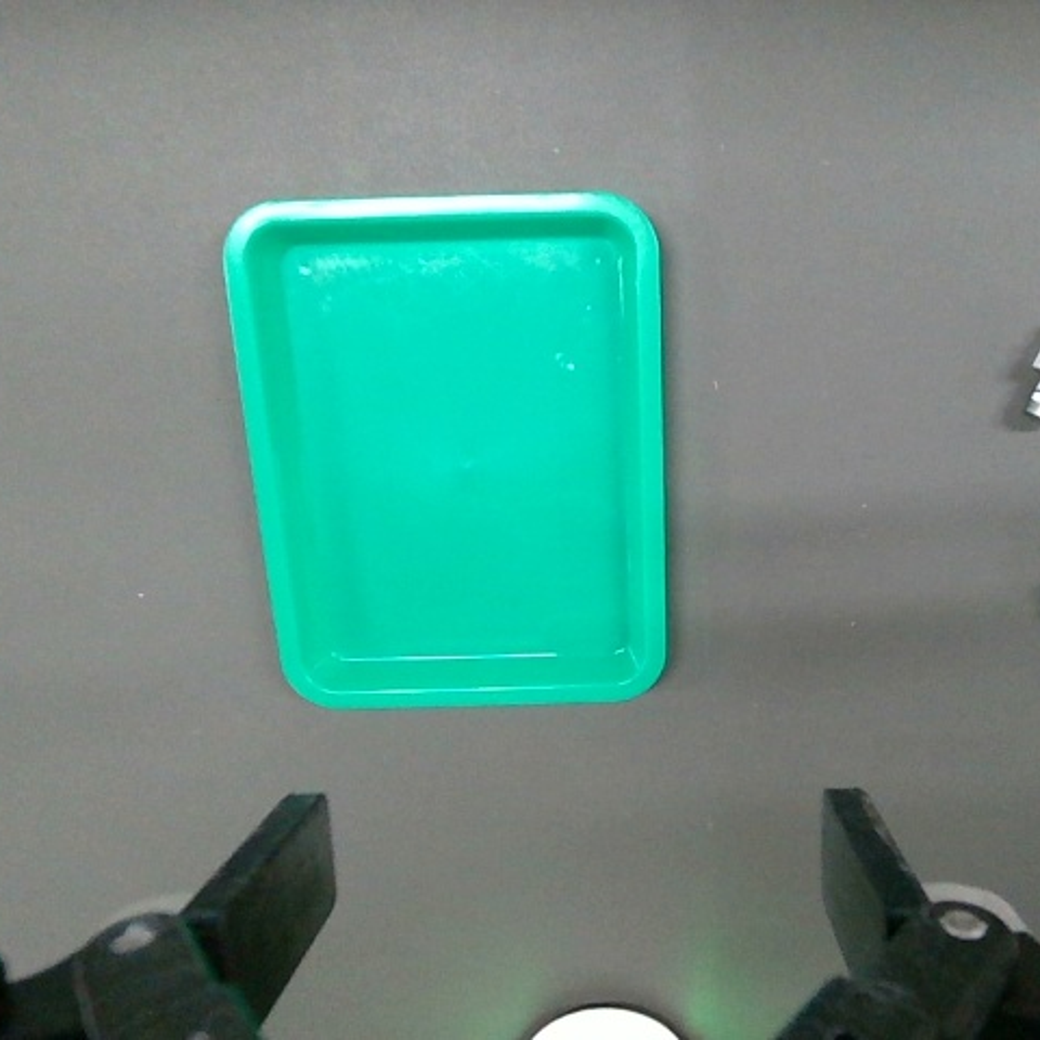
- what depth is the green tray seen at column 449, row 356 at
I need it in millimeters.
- 547 mm
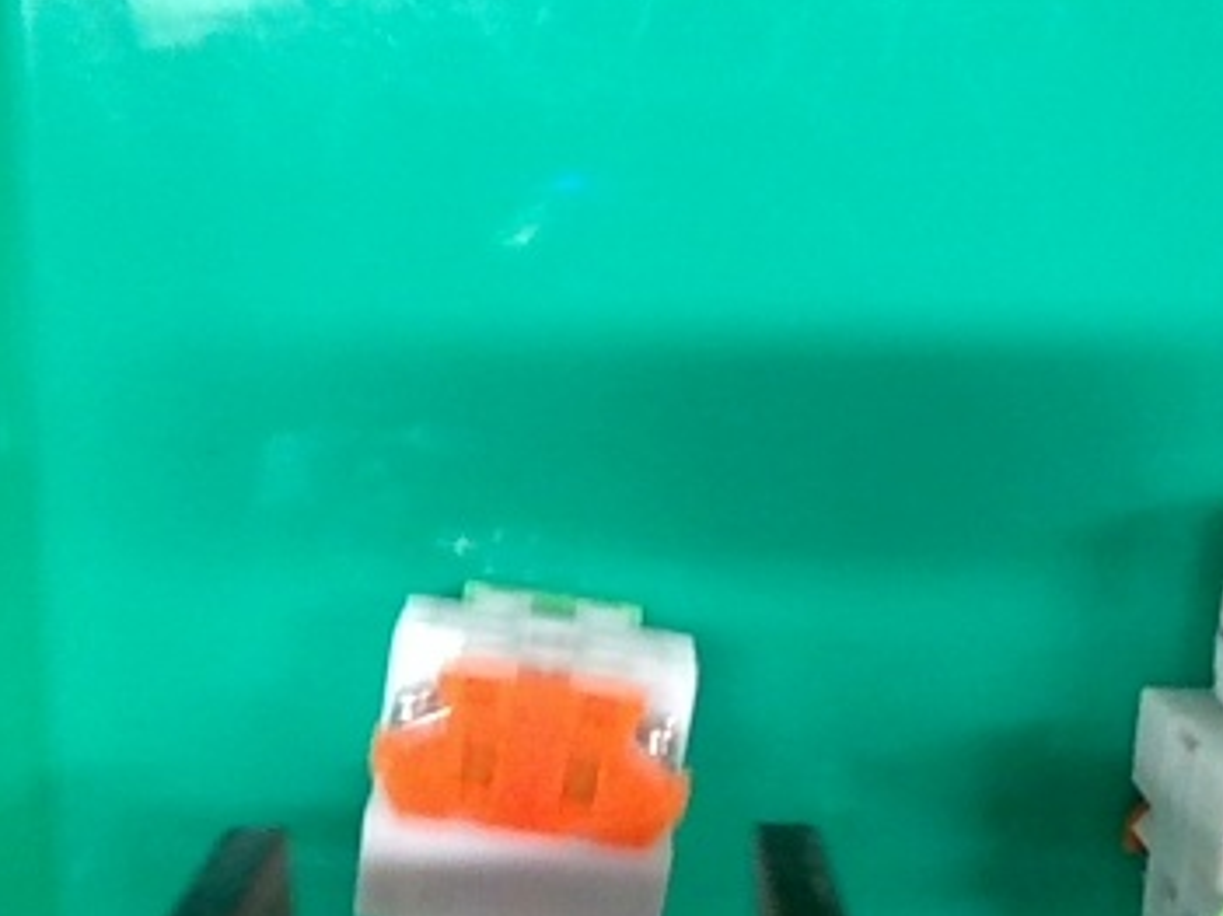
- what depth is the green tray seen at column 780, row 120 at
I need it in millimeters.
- 168 mm
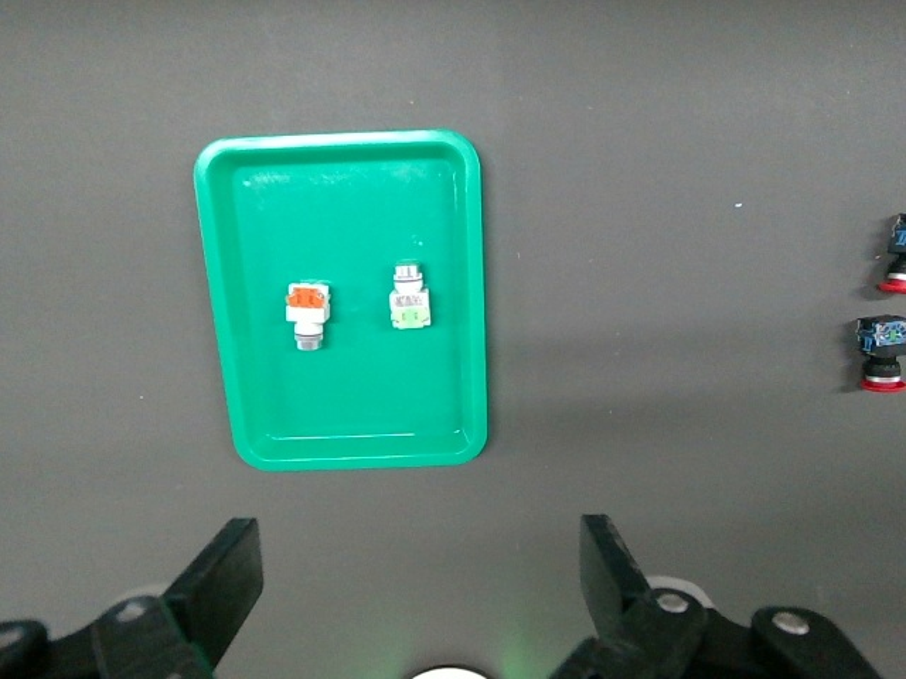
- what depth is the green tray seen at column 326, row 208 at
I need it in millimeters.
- 536 mm
